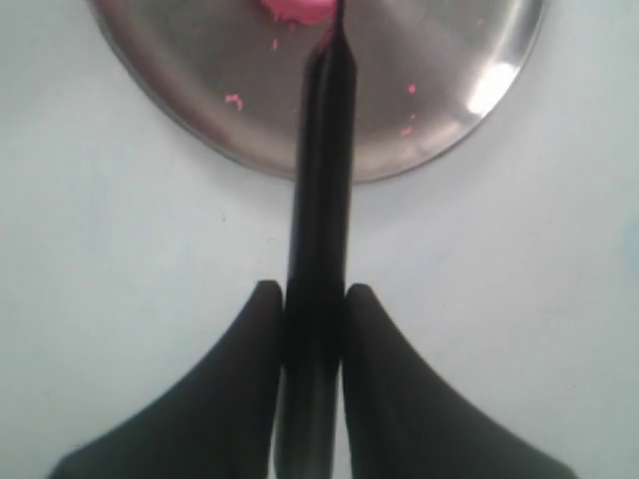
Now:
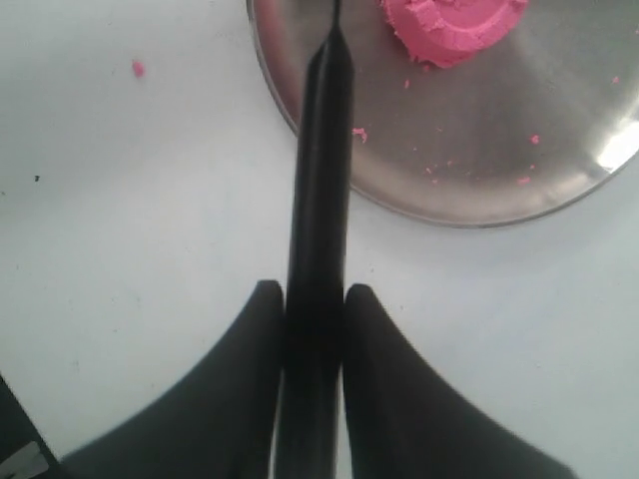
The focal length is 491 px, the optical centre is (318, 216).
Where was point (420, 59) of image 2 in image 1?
[284, 17]
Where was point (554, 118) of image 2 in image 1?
[424, 68]
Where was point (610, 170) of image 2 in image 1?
[481, 115]
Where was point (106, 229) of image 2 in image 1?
out of view
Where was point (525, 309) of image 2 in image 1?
[418, 257]
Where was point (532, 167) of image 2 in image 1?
[409, 118]
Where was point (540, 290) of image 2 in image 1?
[429, 237]
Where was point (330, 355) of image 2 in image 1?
on the gripper
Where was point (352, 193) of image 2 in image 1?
[234, 163]
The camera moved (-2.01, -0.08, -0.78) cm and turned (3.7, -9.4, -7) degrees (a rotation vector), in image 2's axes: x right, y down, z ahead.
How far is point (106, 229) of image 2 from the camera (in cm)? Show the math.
In image 1: out of view, so can't triangulate
Depth ≈ 30.0 cm
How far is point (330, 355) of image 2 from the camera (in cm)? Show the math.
In image 1: it moves with the camera, so can't triangulate
Depth ≈ 8.7 cm
